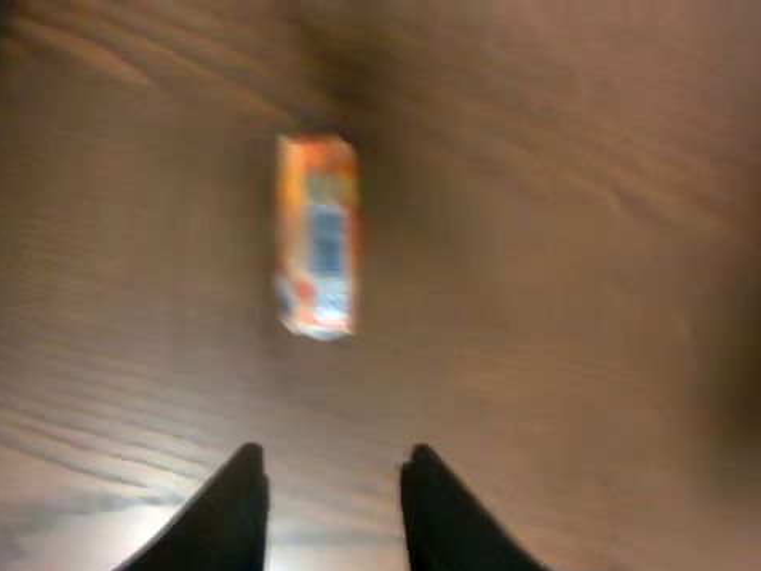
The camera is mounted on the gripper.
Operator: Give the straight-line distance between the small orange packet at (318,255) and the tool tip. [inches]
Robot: 4.4
